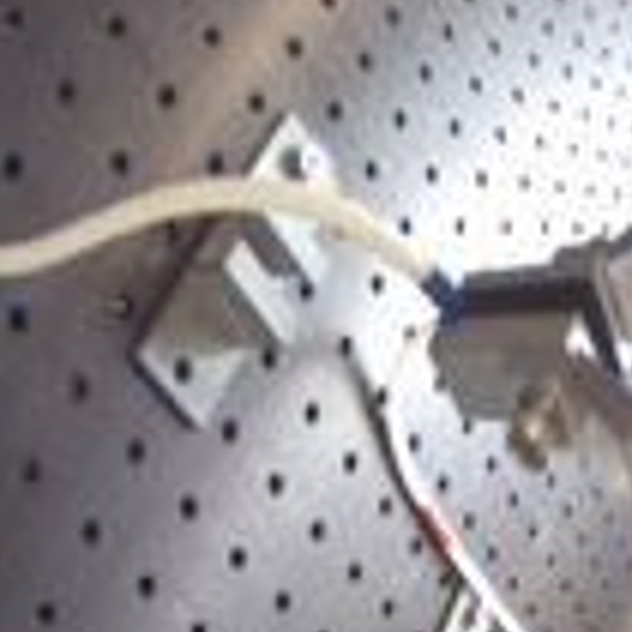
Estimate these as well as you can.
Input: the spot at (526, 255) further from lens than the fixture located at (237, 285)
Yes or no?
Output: yes
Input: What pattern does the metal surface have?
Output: It has a regular grid of small dark round holes.
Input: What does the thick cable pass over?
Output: A grey metal bracket
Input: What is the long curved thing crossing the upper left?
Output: A cream-coloured cable
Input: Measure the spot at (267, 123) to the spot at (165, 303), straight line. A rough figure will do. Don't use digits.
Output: sixty-three millimetres
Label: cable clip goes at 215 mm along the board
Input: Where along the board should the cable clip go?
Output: The cable clip should go at 215 mm along the board.
